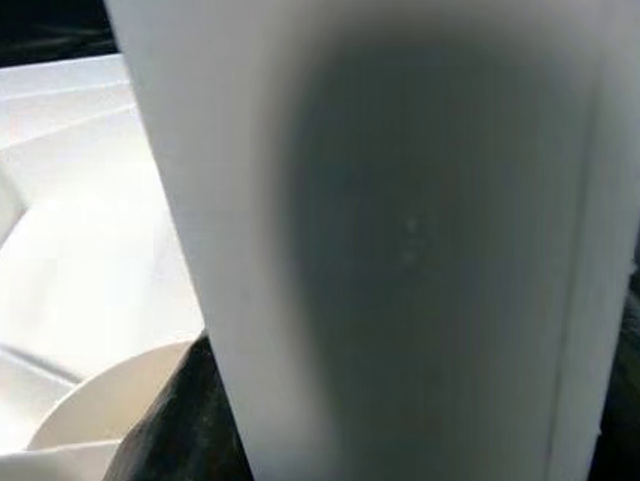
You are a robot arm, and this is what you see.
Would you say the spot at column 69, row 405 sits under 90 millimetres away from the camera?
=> No.
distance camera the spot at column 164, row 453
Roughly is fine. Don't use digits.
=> Fifty-nine millimetres.
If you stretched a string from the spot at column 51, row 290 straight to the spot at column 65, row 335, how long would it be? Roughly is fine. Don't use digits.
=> Thirty-three millimetres.
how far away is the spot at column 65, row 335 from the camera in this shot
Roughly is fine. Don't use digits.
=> Two hundred twenty-seven millimetres.
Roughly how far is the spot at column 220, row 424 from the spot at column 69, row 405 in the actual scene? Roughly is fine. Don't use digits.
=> One hundred sixteen millimetres.
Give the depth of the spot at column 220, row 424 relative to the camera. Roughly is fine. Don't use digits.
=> Sixty-one millimetres.
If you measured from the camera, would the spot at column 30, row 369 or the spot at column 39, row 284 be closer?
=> The spot at column 30, row 369.
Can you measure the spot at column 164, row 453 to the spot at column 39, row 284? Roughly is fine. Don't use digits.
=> Two hundred nineteen millimetres.
